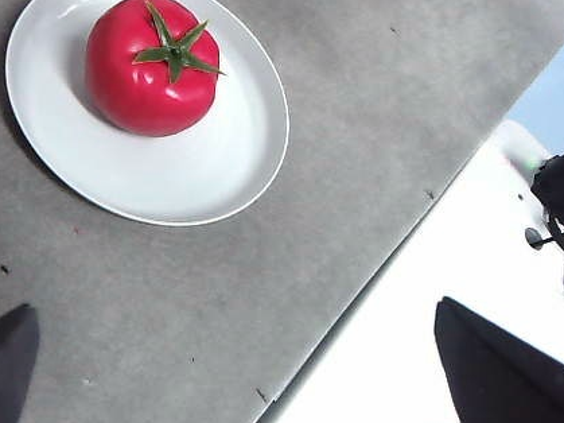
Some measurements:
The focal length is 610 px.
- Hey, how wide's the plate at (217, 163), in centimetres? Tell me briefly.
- The plate at (217, 163) has a width of 19.0 centimetres.
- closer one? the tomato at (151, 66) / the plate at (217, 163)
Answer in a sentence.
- Weighing the tomato at (151, 66) against the plate at (217, 163) for camera distance, the nearer is the tomato.
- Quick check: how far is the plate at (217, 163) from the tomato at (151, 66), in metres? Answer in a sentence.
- The vector from the plate at (217, 163) to the tomato at (151, 66) has a length of 0.086 metres.
